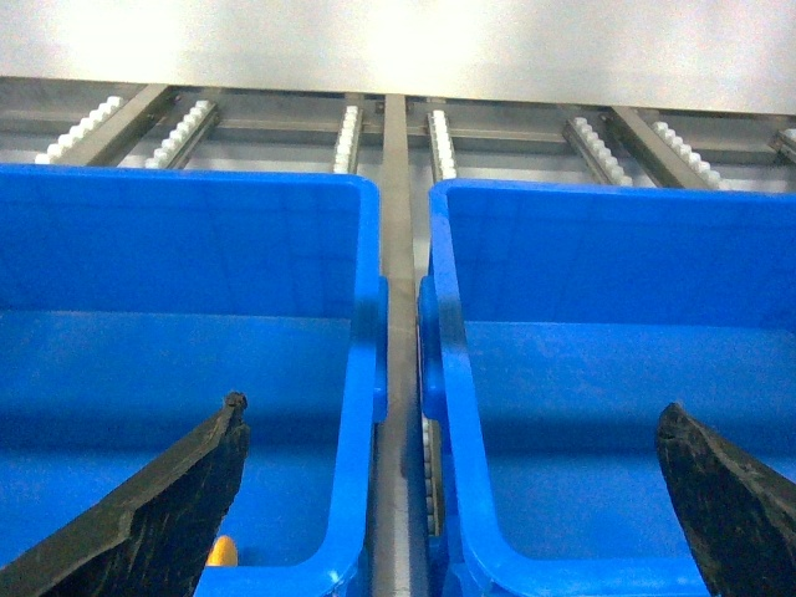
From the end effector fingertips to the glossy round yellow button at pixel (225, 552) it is 28.5 cm.
